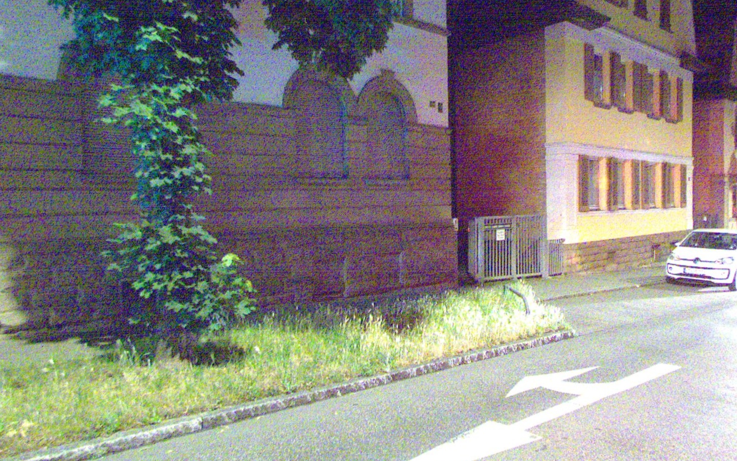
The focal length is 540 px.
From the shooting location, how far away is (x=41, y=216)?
259 inches

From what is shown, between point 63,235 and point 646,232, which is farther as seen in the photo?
point 646,232

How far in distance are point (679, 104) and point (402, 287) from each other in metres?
14.9

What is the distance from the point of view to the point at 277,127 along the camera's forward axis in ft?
28.5

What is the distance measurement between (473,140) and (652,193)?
23.2ft

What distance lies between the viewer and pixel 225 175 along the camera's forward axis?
8118 millimetres

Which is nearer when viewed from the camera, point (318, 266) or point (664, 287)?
point (318, 266)

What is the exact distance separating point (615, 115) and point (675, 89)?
17.3 ft

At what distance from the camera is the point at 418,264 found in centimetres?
1078

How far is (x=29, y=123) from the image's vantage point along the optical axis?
6456 mm

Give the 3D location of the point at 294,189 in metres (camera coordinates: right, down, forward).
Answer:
(-1.23, -0.66, 8.95)

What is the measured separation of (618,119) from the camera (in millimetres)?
16429

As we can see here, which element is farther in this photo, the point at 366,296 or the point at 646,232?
the point at 646,232

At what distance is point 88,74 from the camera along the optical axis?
4.83m

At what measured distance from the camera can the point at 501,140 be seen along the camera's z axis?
53.1 ft

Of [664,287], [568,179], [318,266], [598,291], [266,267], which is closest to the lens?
[266,267]

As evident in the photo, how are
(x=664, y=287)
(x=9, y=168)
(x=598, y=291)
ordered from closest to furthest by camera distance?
(x=9, y=168), (x=598, y=291), (x=664, y=287)

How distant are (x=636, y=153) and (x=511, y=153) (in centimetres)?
451

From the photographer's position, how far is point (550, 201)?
593 inches

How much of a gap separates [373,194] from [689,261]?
9029 mm

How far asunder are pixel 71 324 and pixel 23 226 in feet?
4.27

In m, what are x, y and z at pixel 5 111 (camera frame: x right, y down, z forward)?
(-4.30, -1.35, 6.33)

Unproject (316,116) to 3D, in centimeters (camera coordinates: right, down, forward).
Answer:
(-90, -192, 938)
